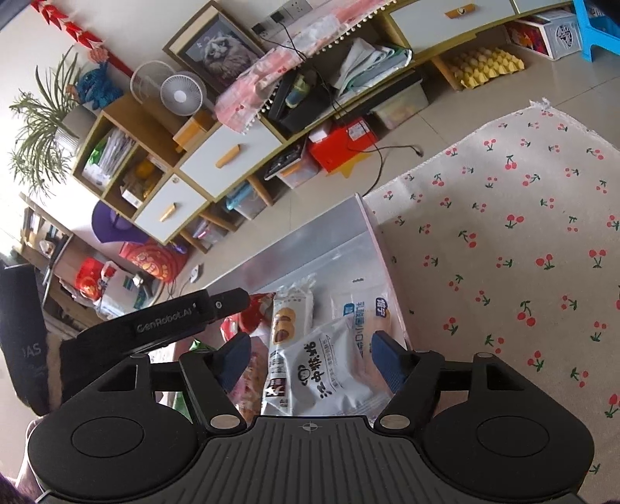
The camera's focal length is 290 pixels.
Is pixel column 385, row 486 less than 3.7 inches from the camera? yes
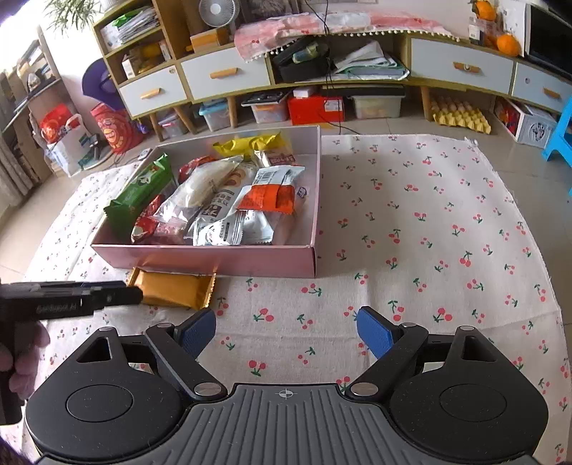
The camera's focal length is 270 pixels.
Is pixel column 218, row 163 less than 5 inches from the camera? no
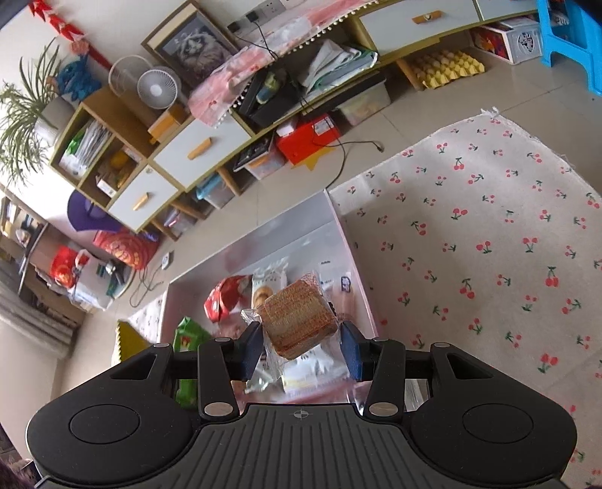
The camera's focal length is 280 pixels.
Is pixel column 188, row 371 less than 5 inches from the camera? yes
